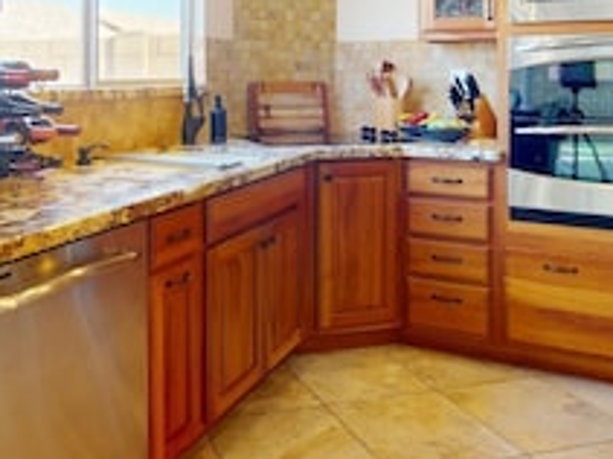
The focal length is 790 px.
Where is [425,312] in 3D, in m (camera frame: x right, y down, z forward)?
(0.50, 0.36, 3.65)

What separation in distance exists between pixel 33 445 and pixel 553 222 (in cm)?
236

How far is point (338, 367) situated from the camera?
11.3 ft

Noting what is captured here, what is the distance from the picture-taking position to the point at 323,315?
355 centimetres

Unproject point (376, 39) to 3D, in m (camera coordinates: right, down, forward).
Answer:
(0.35, -1.02, 4.24)

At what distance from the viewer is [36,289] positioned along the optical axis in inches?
61.4

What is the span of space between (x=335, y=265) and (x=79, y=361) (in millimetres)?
1903

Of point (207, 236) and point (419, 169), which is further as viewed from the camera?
point (419, 169)

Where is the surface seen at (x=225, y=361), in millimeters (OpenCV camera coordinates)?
(-281, 427, 2611)

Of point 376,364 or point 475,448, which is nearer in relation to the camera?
point 475,448

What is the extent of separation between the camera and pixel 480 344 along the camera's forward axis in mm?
3566

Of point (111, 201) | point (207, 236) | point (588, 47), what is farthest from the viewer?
point (588, 47)

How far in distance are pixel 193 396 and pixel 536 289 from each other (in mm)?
1639

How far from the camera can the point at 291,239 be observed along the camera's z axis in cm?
320

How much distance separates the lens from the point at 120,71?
3174mm

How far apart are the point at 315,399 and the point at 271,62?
1.85m

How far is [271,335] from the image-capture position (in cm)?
304

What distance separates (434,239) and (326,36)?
137 cm

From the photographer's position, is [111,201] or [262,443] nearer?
[111,201]

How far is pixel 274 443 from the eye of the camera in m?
2.68

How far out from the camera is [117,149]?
3026mm

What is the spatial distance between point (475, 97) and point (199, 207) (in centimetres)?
209

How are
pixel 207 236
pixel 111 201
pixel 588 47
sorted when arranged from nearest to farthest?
pixel 111 201 < pixel 207 236 < pixel 588 47
